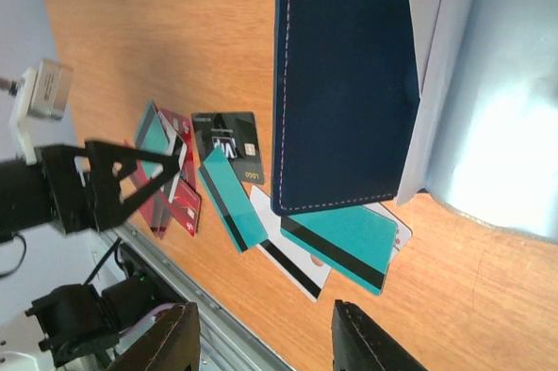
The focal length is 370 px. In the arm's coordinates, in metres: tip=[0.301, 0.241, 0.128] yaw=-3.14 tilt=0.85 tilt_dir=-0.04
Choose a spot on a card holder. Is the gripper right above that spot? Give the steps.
Card holder: pixel (346, 85)
Spot straight below the gripper: (442, 208)
Offset right in the image ≈ -0.033 m
Offset up in the image ≈ 0.050 m
Image right, in the arm's axes = (cos(yaw), sin(yaw)) = (cos(-3.14), sin(-3.14)) = (-1.000, -0.002)
Image up, in the arm's axes = (-sin(yaw), cos(yaw)) = (0.002, -1.000)
Move = offset right × image right + offset up × image up = -0.033 × (-1.000, -0.002) + 0.050 × (0.002, -1.000) = (0.033, -0.050) m
Goal = tip + move = (0.301, 0.241) + (0.033, -0.050) = (0.334, 0.191) m
Length of the move = √(0.033² + (-0.050)²) = 0.060 m
Lined up (within 0.02 m)? 0.060 ≥ 0.02, so no
